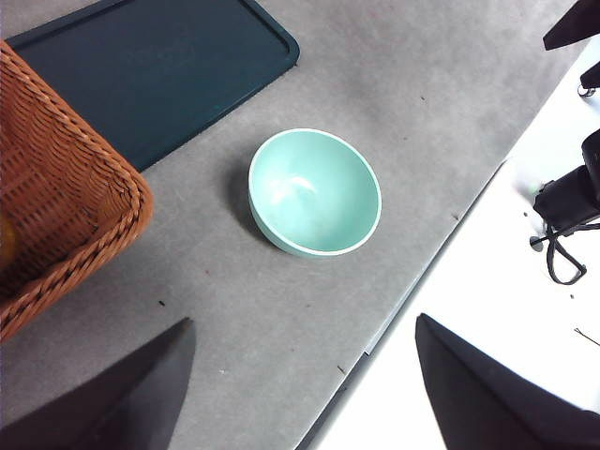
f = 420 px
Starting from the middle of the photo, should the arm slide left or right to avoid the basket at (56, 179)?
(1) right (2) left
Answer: 1
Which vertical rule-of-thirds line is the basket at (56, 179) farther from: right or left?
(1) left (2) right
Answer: 2
